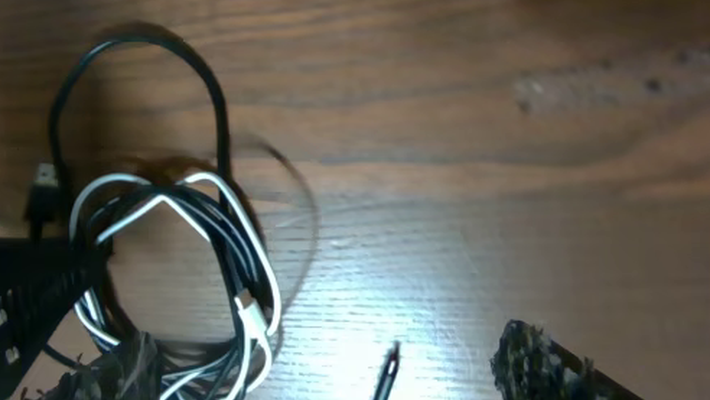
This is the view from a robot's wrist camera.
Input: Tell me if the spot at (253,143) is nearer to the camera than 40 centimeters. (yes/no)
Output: Yes
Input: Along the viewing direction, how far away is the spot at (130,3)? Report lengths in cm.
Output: 21.5
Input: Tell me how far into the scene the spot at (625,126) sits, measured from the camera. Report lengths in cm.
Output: 19.0
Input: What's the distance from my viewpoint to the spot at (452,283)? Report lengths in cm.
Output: 21.6
